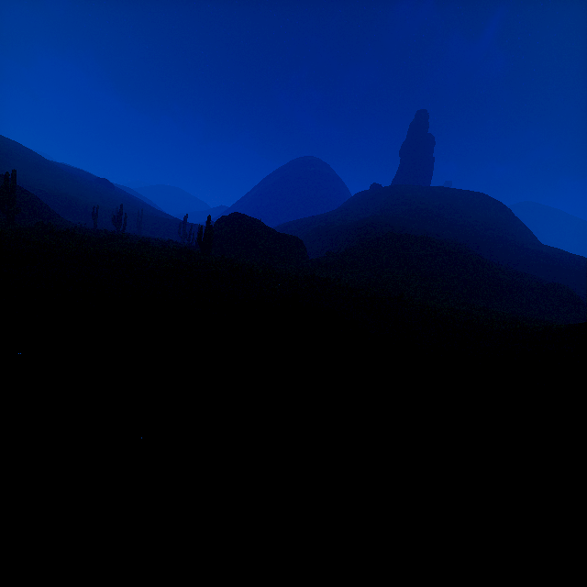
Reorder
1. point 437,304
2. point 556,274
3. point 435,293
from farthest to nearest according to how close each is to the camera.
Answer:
point 556,274, point 435,293, point 437,304

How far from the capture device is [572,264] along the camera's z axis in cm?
4738

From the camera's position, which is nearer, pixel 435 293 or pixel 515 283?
pixel 435 293

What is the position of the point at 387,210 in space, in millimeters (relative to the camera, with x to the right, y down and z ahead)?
(19619, -17322, 61250)

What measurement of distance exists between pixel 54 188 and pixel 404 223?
66.3 metres

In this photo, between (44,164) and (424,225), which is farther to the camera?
(44,164)

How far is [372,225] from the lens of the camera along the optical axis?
1799 inches

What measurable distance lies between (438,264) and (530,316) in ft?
33.7

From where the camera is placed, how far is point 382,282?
2200 centimetres

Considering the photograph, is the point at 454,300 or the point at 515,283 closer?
the point at 454,300

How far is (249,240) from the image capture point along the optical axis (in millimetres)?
30031

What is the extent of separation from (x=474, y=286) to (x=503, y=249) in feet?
94.2

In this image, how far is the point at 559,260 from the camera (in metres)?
48.4

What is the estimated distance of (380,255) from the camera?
102ft

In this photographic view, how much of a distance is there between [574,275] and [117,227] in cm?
6623

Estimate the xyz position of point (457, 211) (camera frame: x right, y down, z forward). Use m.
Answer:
(34.08, -17.09, 61.09)

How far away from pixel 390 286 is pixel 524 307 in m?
14.3

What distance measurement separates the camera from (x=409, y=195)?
226 feet

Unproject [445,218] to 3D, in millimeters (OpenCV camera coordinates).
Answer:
(29140, -14350, 56344)

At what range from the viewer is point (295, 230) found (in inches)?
2709

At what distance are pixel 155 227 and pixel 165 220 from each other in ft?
11.5

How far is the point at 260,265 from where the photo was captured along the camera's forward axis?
21922mm

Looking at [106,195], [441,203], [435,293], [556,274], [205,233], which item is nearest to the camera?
[205,233]
